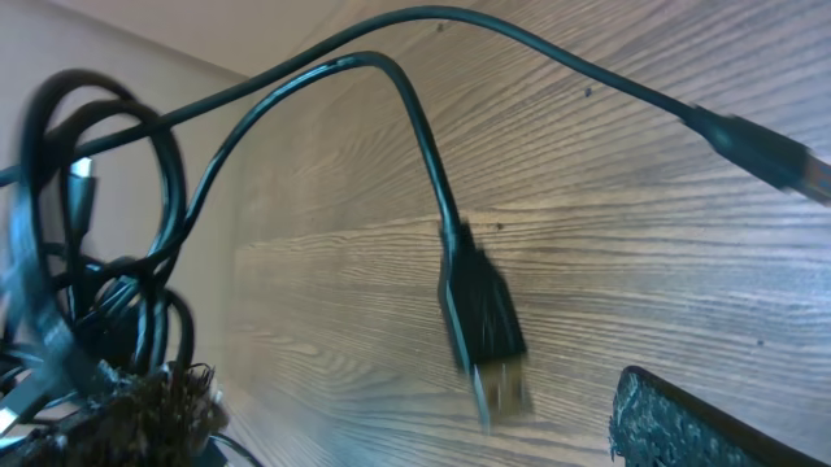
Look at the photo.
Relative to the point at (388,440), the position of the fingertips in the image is higher.
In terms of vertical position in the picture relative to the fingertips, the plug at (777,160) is further up.
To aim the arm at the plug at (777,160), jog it 0.188m right and 0.015m up.
